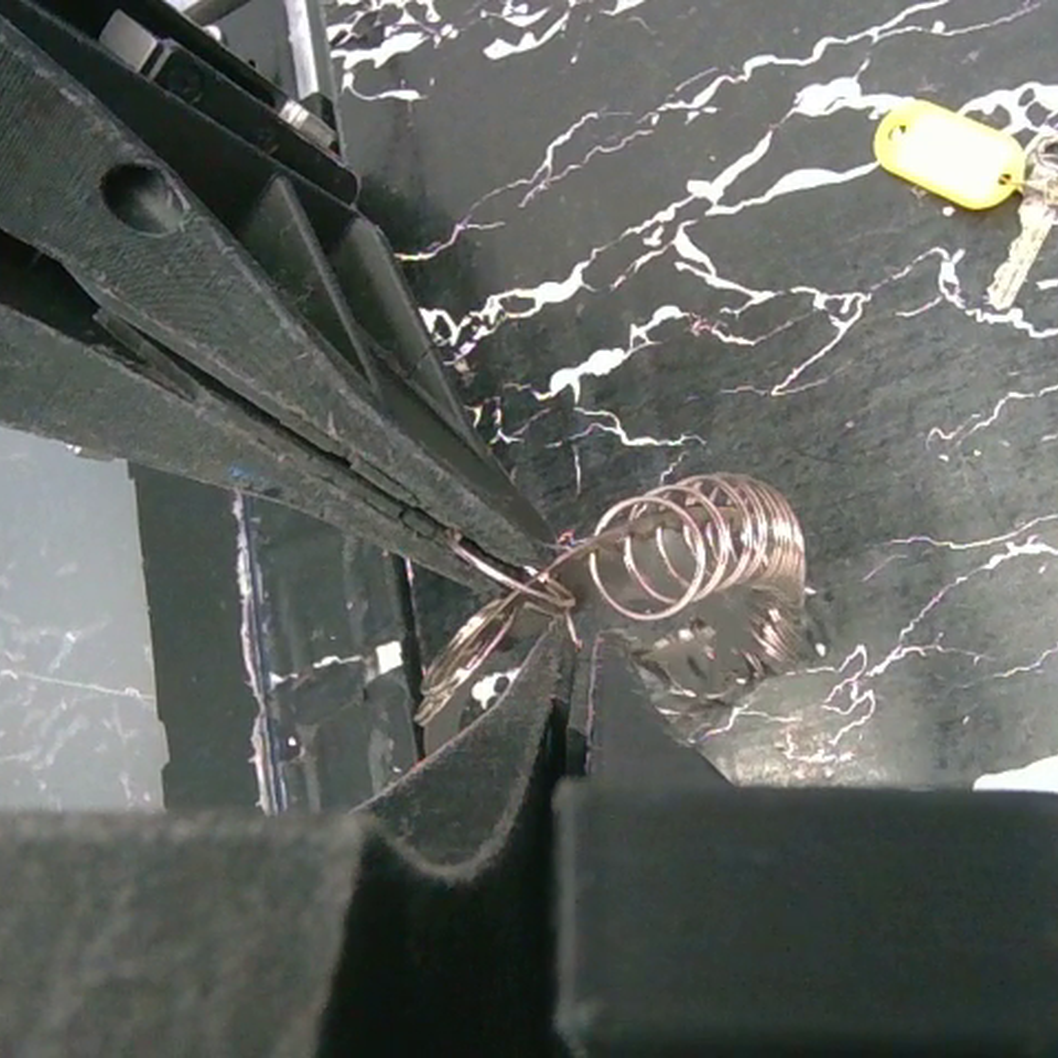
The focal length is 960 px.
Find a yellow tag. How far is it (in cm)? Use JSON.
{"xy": [942, 153], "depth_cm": 28.1}
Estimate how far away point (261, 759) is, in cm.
35.6
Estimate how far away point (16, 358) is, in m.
0.124
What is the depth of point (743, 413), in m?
0.302
